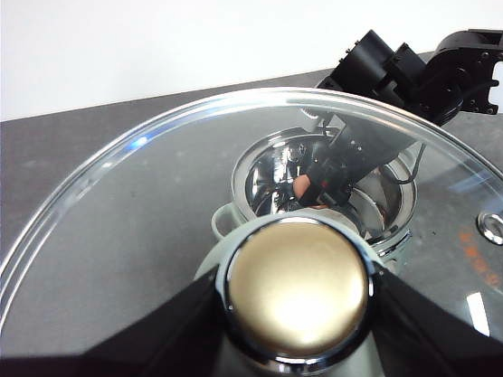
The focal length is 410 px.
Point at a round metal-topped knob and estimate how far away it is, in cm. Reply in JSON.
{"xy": [296, 276], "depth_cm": 10.3}
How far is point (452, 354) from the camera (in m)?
0.077
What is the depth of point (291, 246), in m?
0.108
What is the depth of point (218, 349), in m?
0.116
